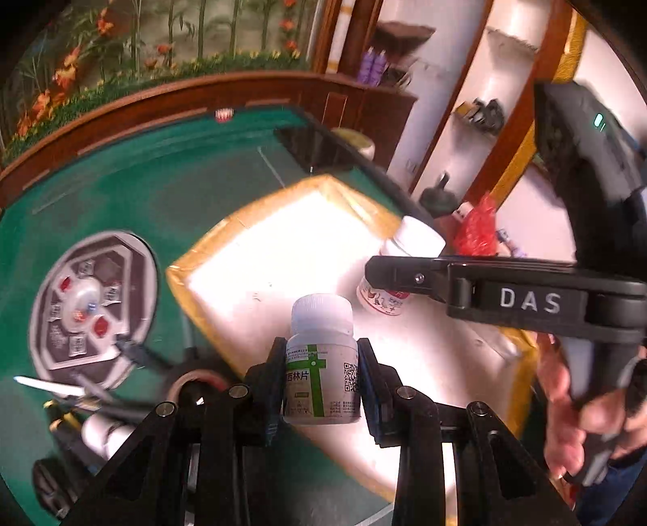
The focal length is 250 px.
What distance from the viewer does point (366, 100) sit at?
3.427ft

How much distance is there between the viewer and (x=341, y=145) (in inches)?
15.00

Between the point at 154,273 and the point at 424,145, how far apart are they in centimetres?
154.2

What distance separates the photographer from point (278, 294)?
0.201 m

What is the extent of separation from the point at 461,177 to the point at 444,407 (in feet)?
4.546

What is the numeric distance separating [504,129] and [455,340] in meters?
1.064

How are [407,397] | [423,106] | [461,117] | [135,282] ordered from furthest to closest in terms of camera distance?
[423,106] → [461,117] → [135,282] → [407,397]

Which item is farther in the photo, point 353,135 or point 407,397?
point 353,135

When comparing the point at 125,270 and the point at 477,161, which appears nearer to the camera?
the point at 125,270

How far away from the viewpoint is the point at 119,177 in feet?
0.889

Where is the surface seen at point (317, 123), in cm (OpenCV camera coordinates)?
(-0.5, -31.3, 42.8)

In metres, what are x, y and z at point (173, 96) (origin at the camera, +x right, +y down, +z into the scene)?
(-0.625, -0.783, 0.708)

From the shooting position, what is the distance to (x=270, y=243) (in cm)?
21.7

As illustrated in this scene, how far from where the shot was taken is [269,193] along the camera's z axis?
289mm

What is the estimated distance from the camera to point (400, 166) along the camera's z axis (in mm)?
1476

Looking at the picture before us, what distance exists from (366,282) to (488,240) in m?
0.961

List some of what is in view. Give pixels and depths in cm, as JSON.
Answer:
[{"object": "green cross label", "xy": [322, 363], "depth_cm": 9.5}]

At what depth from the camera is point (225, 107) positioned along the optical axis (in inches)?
35.00
